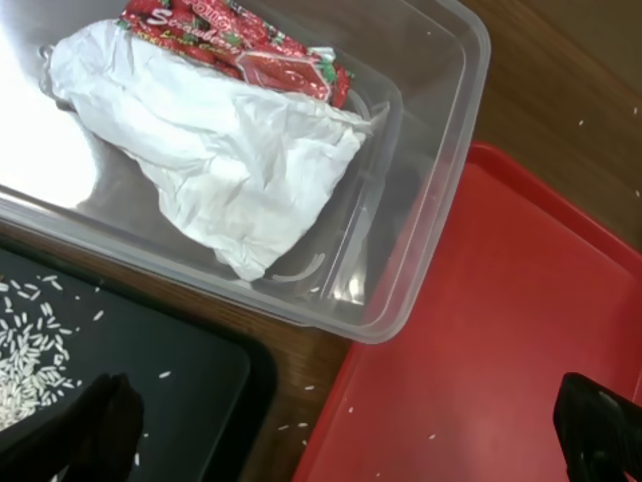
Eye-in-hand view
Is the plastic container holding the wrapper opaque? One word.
Transparent.
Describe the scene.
A clear plastic container holding crumpled white material and a red wrapper sits on a wooden surface. A red tray is on the right, and a black tray with white, rice-like grains is at the lower left. A few grains are scattered around, and dark gripper tips show at the bottom edges.
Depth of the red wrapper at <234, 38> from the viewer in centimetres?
26.8 centimeters
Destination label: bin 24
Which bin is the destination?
The destination is bin 24.
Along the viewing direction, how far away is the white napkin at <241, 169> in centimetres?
26.1 centimeters
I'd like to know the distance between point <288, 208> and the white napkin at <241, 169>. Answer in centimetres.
3.6 centimeters
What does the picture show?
It shows a clear plastic container with a wrapper and crumpled white material, beside a red tray and a black tray with white grains on a wooden surface.
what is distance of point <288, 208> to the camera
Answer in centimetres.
27.1 centimeters
